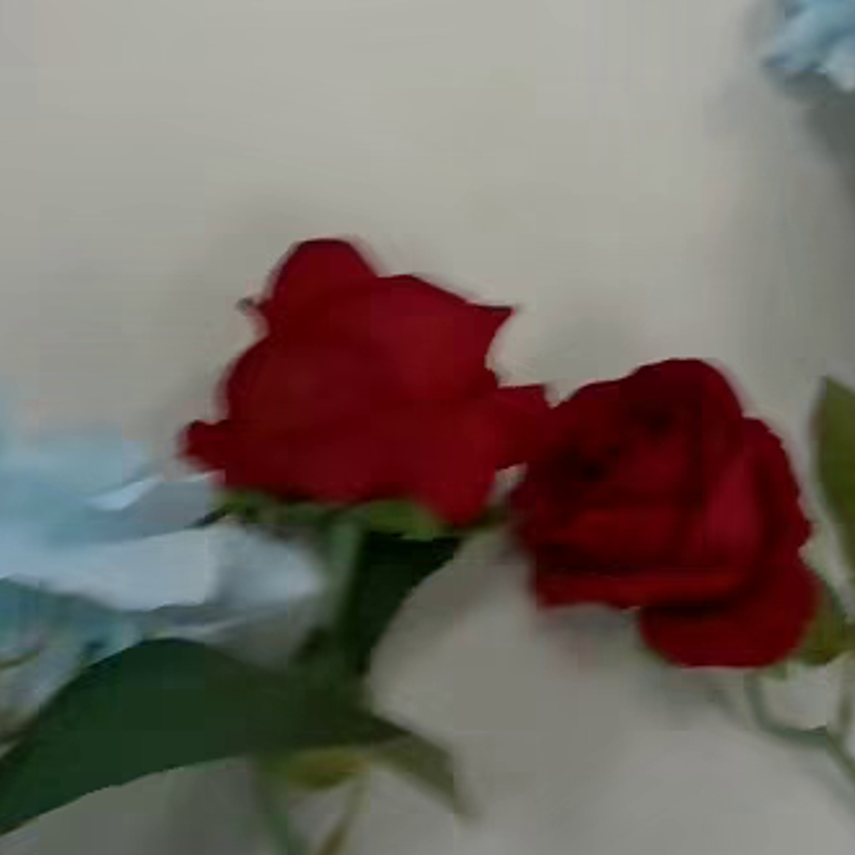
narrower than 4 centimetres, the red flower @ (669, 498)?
no
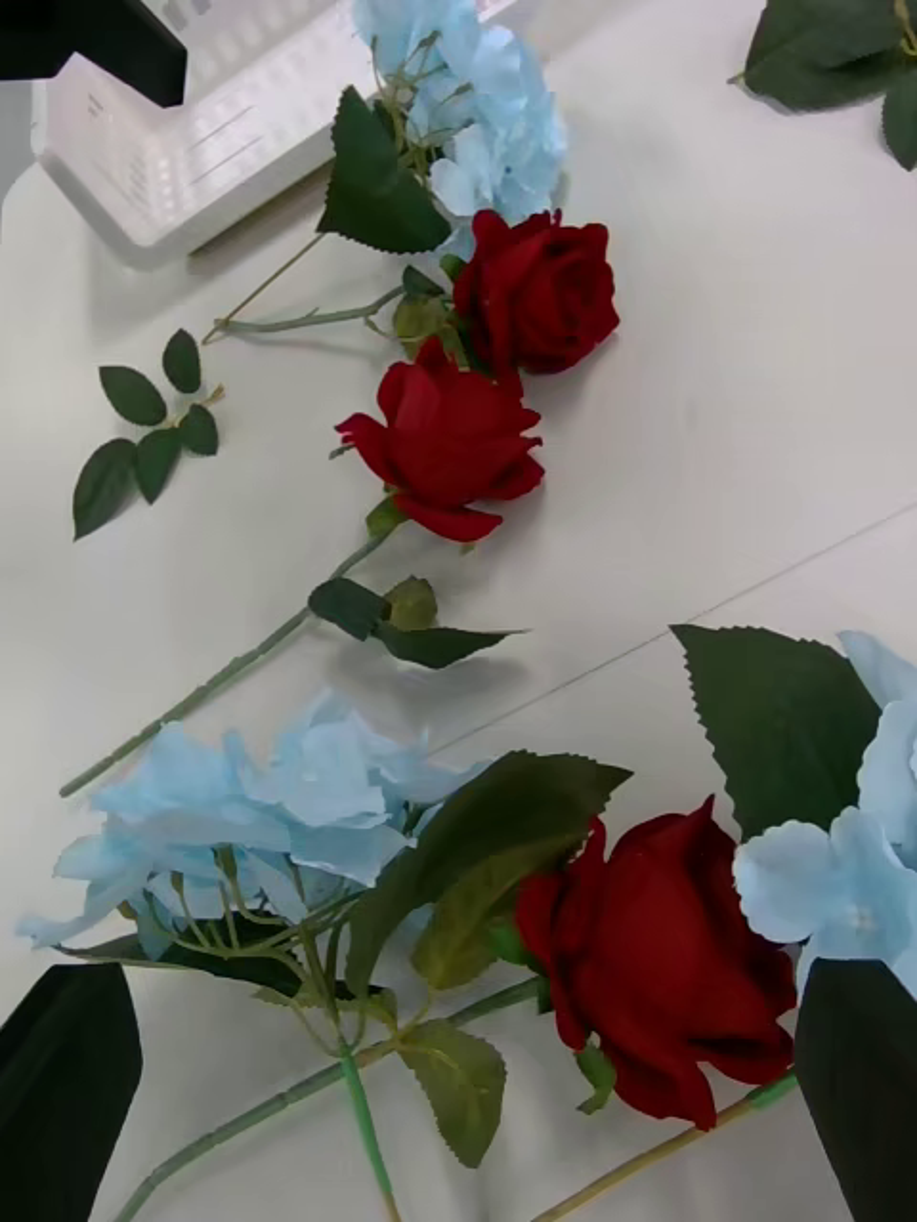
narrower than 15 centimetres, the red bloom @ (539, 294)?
yes
